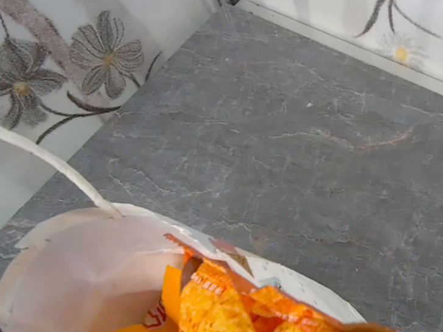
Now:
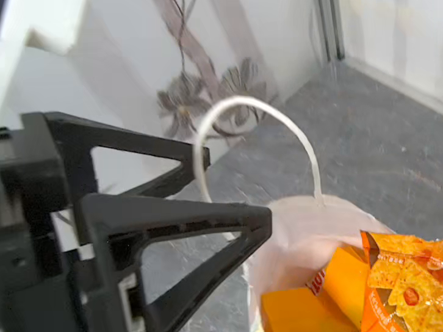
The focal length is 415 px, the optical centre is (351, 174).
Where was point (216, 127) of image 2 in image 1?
[81, 103]
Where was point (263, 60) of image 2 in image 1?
[129, 12]
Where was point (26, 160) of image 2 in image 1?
moved
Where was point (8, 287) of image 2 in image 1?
out of view
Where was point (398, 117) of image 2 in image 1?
[302, 67]
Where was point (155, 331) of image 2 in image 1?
moved
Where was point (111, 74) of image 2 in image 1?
out of view
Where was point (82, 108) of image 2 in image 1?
out of view
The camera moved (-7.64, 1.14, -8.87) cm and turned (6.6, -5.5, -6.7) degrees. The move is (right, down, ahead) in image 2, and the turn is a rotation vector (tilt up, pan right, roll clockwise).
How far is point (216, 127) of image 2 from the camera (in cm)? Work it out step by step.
In image 1: (81, 103)
Lens distortion: small, but non-square pixels can throw off triangulation
Depth ≈ 68.8 cm
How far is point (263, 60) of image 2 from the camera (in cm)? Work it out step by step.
In image 1: (129, 12)
Lens distortion: small, but non-square pixels can throw off triangulation
Depth ≈ 70.2 cm
